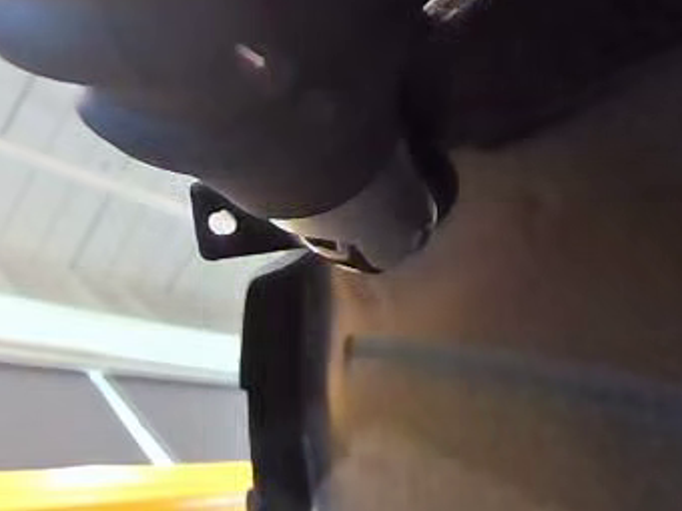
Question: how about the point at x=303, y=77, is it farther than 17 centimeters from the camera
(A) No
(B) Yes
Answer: (A) No

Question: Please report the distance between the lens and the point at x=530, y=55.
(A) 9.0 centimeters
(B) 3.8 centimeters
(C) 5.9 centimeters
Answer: (A) 9.0 centimeters

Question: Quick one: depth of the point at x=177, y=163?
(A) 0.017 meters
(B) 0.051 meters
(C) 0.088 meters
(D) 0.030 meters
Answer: (C) 0.088 meters

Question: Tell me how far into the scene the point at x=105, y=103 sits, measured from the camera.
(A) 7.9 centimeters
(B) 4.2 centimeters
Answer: (A) 7.9 centimeters

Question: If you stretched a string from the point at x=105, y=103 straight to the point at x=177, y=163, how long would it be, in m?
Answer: 0.012 meters

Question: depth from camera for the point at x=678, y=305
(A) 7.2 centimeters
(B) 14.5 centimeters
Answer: (B) 14.5 centimeters

